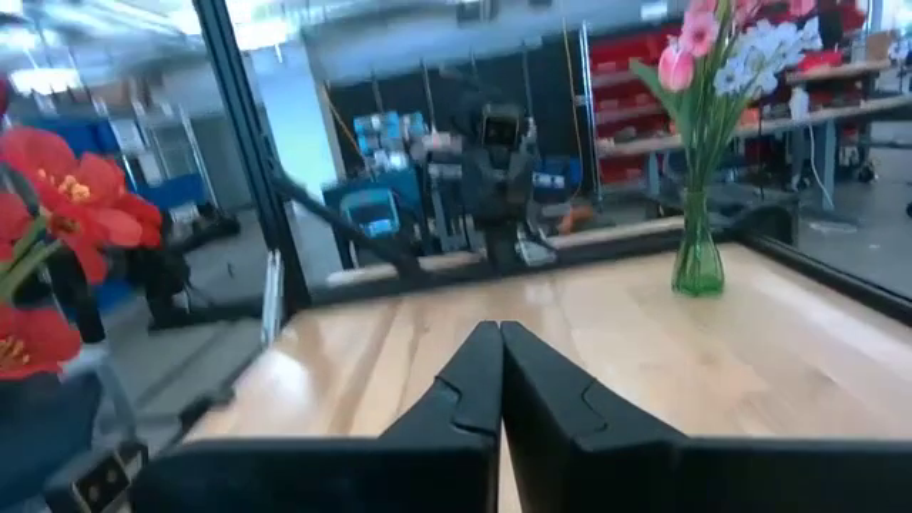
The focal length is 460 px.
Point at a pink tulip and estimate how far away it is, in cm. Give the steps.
Pixel: (676, 63)
Opposite edges: (676, 44), (676, 91)
Apparent size = 91 - 44 = 47 px
Actual size ≈ 4.6 cm
Distance from the camera = focal length × actual size / apparent size = 460 × 4.6 / 47 = 45.0 cm
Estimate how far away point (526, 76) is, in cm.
439.6
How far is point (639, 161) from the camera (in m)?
4.103
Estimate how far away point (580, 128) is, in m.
4.273
